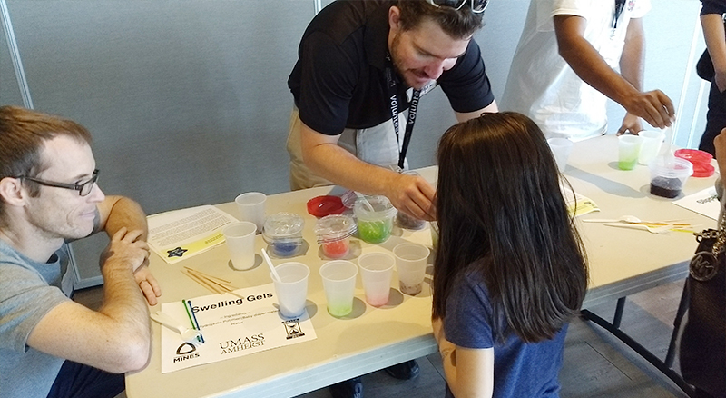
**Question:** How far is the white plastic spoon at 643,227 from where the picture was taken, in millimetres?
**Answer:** 1540

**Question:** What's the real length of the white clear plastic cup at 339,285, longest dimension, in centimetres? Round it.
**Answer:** 9

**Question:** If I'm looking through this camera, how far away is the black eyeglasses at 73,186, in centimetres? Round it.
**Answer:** 134

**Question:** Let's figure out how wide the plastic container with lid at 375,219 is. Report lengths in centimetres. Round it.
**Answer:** 9

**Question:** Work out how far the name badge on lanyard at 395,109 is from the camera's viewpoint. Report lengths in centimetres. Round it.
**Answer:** 172

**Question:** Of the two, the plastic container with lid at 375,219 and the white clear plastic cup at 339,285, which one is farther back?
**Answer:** plastic container with lid

